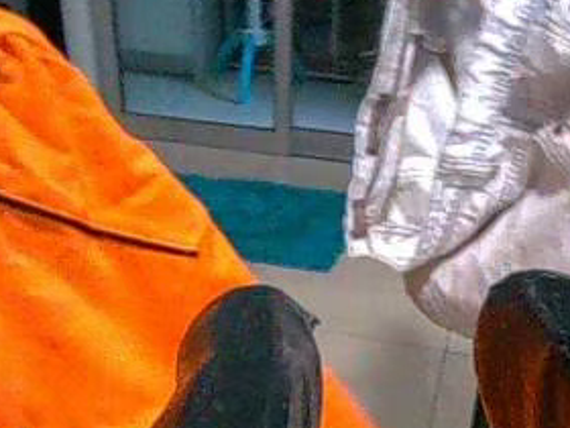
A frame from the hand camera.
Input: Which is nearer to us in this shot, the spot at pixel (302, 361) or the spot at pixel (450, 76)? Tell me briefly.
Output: It's the spot at pixel (302, 361).
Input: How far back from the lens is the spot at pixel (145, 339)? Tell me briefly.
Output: Roughly 368 mm.
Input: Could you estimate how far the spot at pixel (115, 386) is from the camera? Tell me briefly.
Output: 364 mm.
